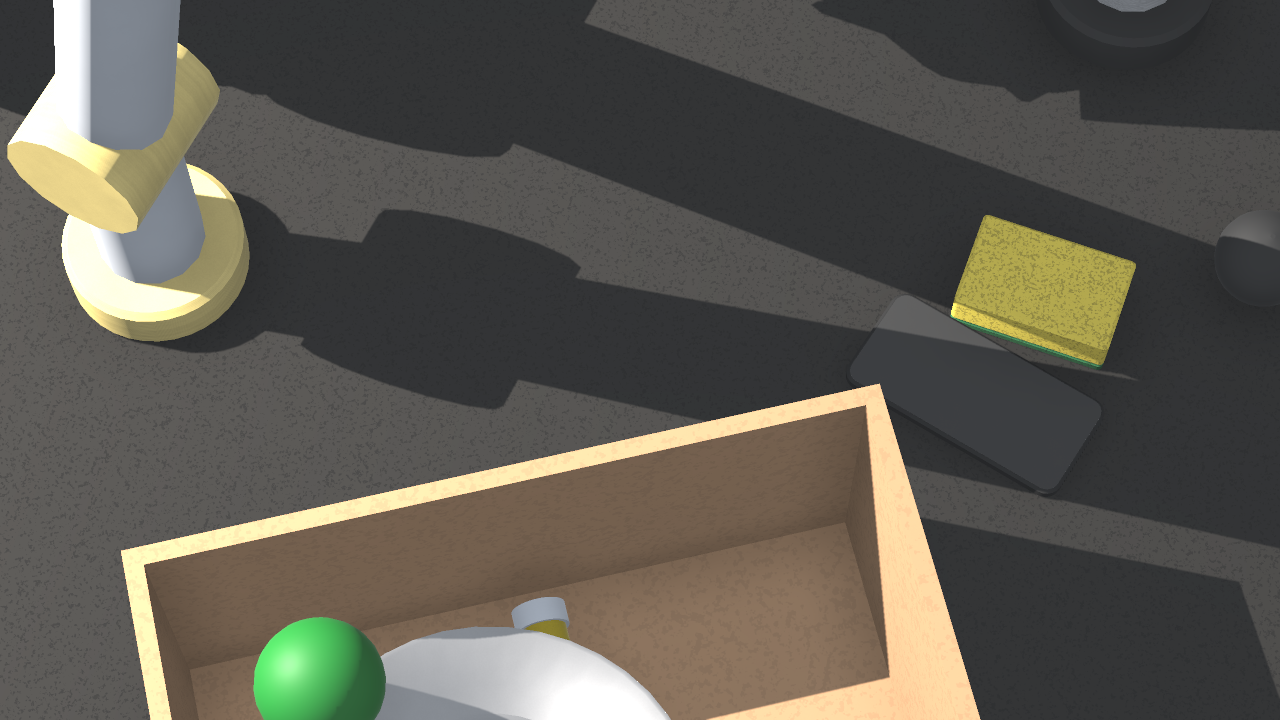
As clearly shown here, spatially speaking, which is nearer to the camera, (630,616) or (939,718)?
(939,718)

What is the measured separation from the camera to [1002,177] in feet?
5.78

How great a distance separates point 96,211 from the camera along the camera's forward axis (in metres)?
1.58

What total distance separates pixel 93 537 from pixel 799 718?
416 mm

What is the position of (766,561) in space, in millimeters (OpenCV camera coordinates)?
(72, 115, 1654)

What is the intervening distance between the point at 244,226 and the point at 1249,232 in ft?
1.95

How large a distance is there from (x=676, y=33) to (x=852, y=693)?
1.440ft

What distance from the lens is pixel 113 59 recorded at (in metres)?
1.43

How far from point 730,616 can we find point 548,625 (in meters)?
0.11

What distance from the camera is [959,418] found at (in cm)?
168.6

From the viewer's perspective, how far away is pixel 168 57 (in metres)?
1.47

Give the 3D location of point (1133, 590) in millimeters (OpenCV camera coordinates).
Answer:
(280, 131, 1651)

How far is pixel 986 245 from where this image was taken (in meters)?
1.71

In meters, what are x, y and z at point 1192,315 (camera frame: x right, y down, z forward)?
(0.327, -0.026, 1.723)

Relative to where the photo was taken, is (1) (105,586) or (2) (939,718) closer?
(2) (939,718)

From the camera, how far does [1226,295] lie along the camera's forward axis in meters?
1.73

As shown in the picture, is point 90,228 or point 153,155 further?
point 90,228

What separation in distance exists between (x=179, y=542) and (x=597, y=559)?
25.5 centimetres

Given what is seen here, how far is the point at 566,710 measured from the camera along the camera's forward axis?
1.54 metres

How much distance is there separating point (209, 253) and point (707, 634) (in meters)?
0.37

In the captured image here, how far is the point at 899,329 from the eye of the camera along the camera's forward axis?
5.608 feet
